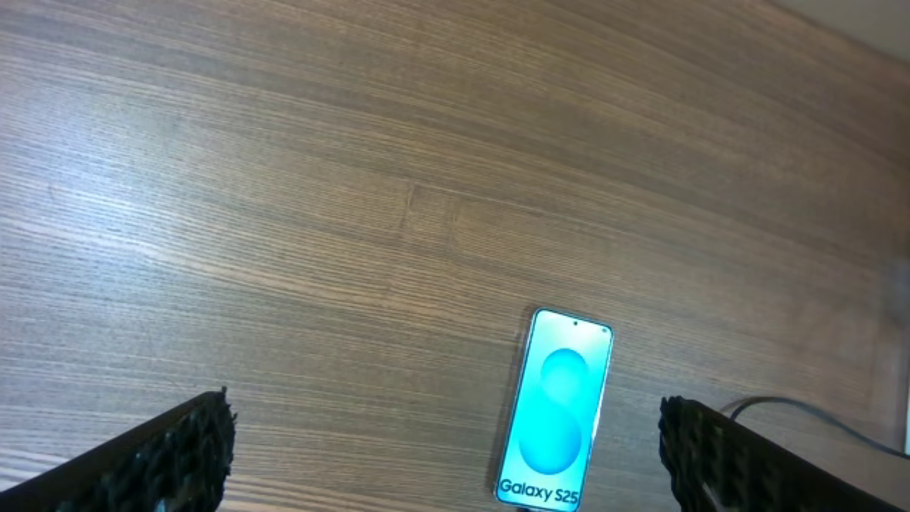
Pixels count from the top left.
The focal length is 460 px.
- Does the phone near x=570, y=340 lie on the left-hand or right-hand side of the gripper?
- right
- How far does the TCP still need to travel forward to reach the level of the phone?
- approximately 9 in
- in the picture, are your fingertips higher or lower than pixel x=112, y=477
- higher
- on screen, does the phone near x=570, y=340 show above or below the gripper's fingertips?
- above
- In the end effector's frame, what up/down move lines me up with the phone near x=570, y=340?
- down 6 in
